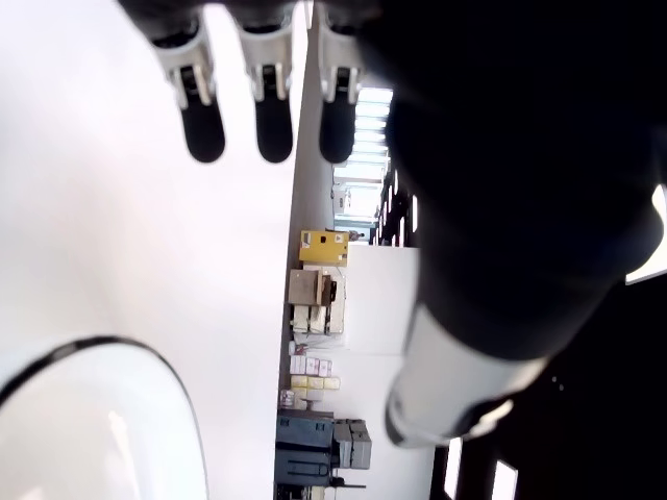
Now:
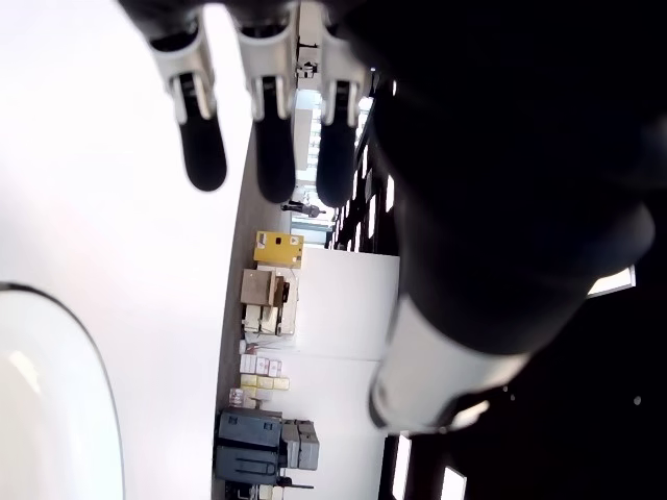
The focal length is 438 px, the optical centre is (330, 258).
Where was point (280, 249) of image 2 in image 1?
[325, 248]
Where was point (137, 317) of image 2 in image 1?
[204, 328]
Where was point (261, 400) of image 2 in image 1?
[312, 401]
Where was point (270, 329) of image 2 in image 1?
[319, 329]
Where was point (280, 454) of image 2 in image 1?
[333, 454]
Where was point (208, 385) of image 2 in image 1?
[270, 392]
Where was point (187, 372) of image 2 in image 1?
[251, 381]
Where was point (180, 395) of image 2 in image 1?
[245, 405]
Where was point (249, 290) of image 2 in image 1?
[296, 290]
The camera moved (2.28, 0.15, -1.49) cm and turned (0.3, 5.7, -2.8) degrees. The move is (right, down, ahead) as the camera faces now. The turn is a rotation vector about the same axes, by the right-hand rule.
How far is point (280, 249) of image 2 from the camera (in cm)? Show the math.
Match in image 1: (325, 248)
Lens distortion: small
Without the rotation = (325, 248) rotated by (-0.3, -5.7, 2.8) degrees = (282, 249)
Disparity in x = 282 − 280 = 2 px, too small to triangulate
Estimated depth ≈ 378.2 cm
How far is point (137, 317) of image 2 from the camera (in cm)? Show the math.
Match in image 1: (204, 328)
Lens distortion: too large to triangulate
Estimated depth ≈ 26.9 cm
